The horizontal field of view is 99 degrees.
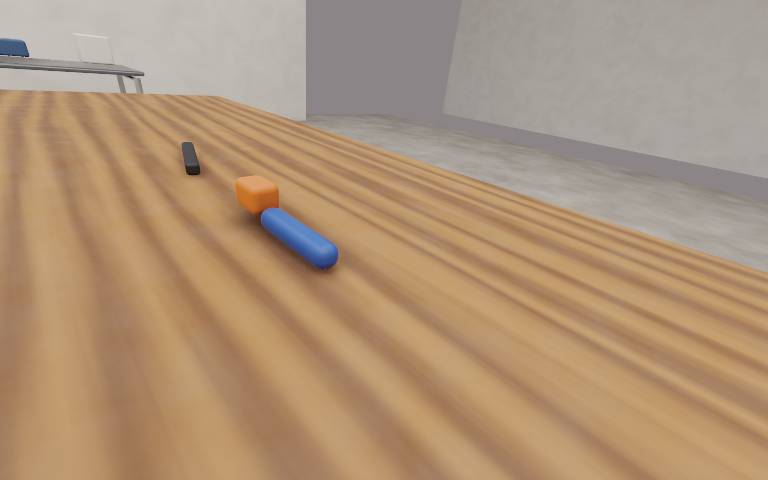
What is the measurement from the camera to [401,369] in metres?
0.202

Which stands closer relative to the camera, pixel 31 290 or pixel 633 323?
pixel 31 290

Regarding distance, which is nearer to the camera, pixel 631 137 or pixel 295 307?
pixel 295 307

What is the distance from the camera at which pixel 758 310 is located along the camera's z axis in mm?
305

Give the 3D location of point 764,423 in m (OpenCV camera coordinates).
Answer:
(0.224, 0.108, 0.194)

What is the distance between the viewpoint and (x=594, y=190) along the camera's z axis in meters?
3.941

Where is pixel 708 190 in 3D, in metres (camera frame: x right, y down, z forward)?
(4.507, -0.688, 4.587)

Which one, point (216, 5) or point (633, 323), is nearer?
point (633, 323)

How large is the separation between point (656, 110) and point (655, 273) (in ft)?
28.778

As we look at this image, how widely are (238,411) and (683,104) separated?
9109mm

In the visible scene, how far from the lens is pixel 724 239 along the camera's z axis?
291.7cm

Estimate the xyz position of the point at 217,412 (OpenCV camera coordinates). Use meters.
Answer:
(-0.083, 0.086, 0.166)

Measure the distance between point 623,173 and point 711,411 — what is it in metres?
6.016

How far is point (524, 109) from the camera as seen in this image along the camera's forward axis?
857.5 centimetres

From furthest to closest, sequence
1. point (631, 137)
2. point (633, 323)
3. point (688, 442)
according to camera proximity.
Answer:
point (631, 137)
point (633, 323)
point (688, 442)

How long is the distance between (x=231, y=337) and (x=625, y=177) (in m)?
5.881

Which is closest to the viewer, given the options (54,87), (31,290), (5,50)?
(31,290)

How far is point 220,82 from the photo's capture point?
5.039 meters

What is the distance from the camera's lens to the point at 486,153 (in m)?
5.273

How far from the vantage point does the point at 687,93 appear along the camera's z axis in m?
6.409

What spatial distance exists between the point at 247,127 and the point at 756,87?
8816mm

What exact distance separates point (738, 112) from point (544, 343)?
29.218 ft

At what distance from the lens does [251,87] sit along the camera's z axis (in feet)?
17.657
